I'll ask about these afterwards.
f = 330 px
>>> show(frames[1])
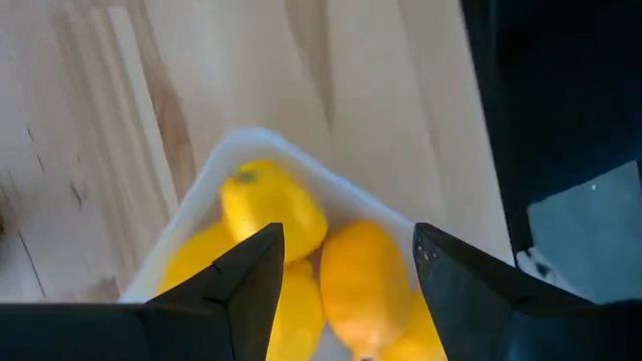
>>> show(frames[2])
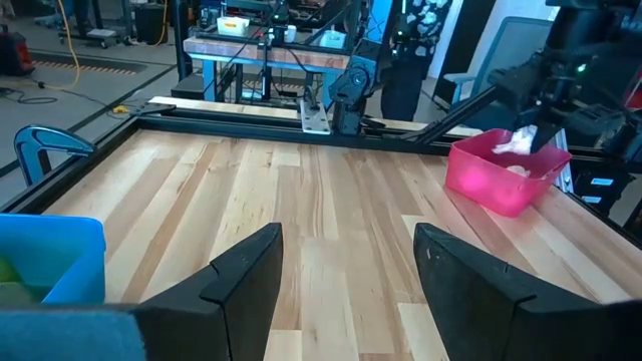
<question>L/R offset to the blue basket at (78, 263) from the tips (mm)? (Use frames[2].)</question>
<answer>172mm to the left</answer>
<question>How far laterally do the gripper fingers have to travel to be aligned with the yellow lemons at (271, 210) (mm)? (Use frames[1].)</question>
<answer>35mm to the left</answer>
